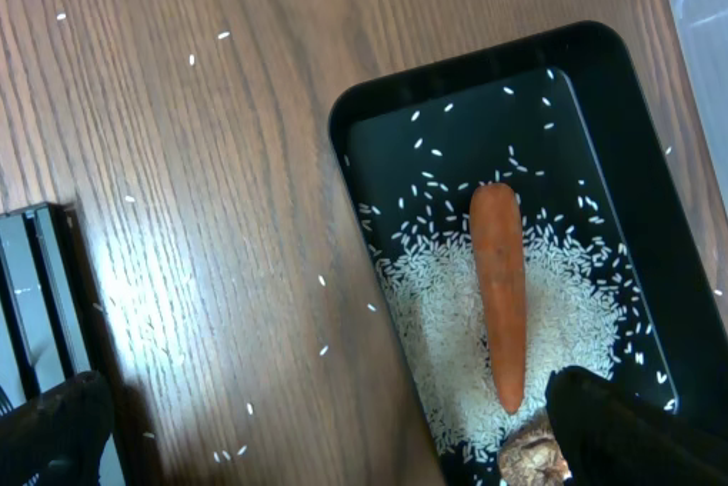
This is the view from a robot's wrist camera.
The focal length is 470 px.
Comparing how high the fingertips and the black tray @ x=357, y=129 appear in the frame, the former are lower.
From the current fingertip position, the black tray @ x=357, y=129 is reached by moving 1.6cm to the right, 0.4cm up and 20.7cm forward.
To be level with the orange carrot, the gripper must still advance 14.7cm.
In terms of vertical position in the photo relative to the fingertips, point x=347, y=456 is further down.
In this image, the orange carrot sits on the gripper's right.
